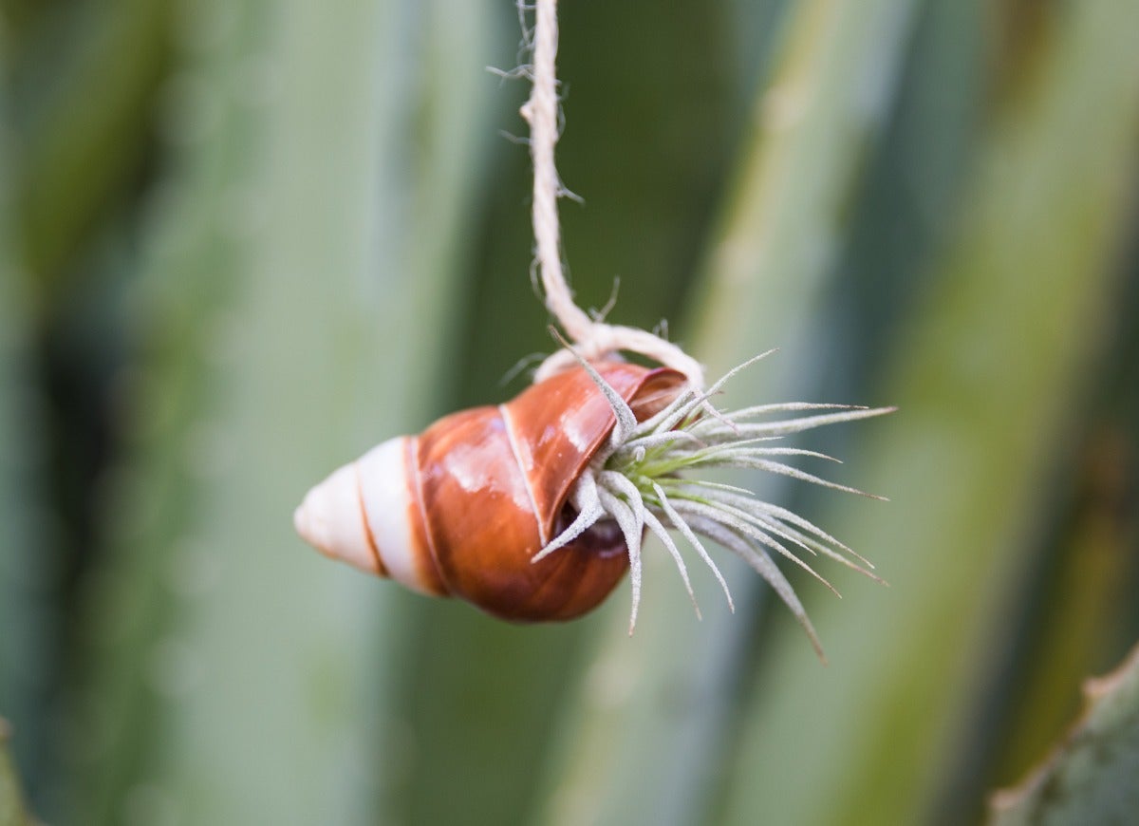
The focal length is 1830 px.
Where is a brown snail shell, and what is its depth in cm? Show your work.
Position in the image: (489, 497)
Edge pixels: (325, 553), (683, 385)
Apparent size = √((683 - 325)² + (553 - 385)²) = 395 px
Physical size ≈ 5.0 cm
Distance from the camera = focal length × physical size / apparent size = 1830 × 5.0 / 395 = 23.2 cm
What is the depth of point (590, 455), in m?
0.223
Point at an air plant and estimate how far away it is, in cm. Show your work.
Position in the image: (704, 503)
Edge pixels: (585, 469), (882, 497)
Apparent size = √((882 - 585)² + (497 - 469)²) = 298 px
Physical size ≈ 3.8 cm
Distance from the camera = focal length × physical size / apparent size = 1830 × 3.8 / 298 = 23.3 cm
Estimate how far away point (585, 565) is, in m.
0.232
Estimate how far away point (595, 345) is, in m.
0.249
